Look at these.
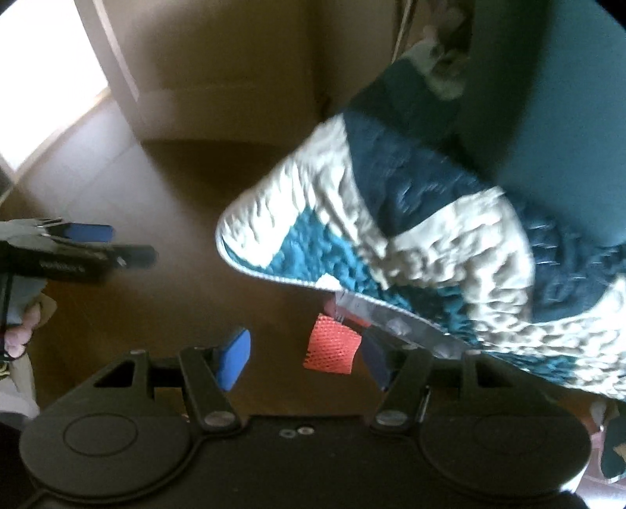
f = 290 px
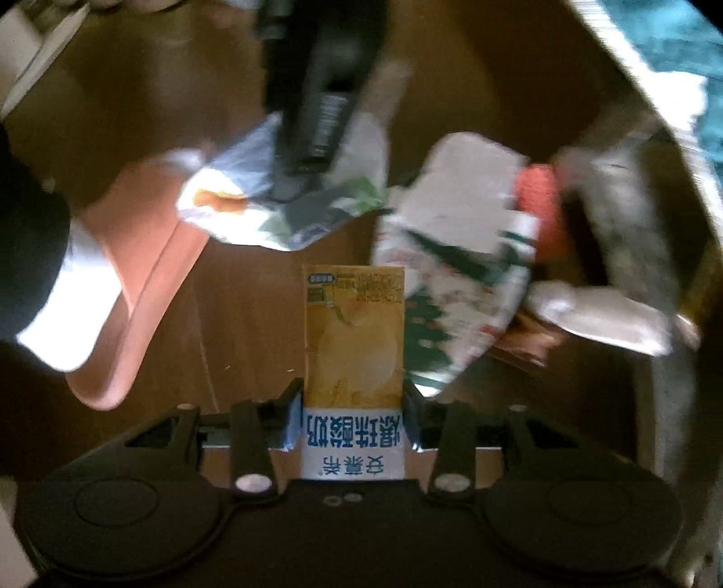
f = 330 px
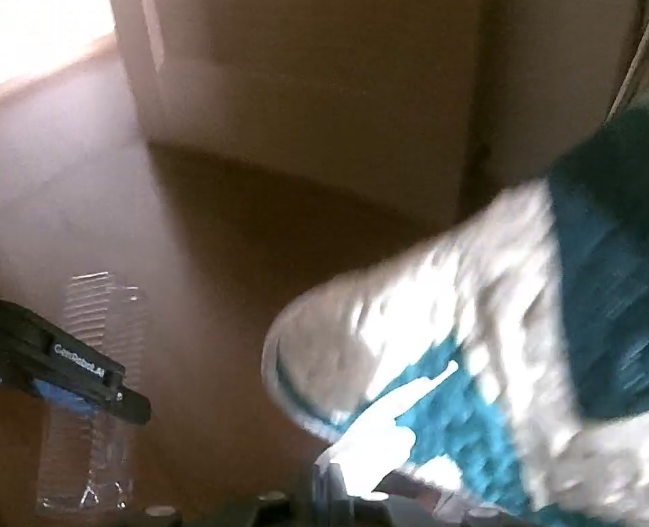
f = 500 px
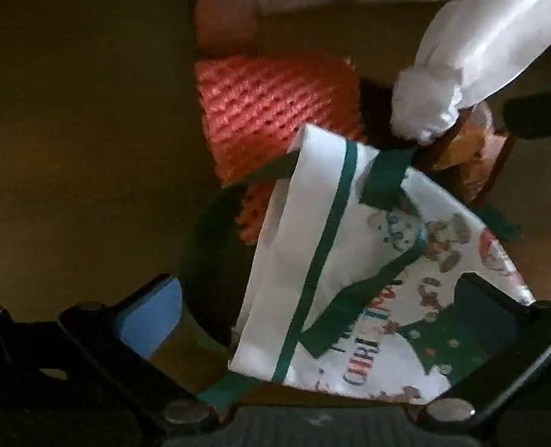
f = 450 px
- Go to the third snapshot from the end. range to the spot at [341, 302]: 118 mm
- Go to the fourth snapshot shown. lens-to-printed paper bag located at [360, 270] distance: 218 mm
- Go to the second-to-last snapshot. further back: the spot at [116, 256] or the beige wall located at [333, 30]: the spot at [116, 256]
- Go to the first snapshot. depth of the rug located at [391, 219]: 215 mm
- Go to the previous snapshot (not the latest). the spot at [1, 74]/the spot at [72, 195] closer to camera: the spot at [72, 195]
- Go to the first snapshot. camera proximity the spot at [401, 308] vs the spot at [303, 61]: the spot at [401, 308]
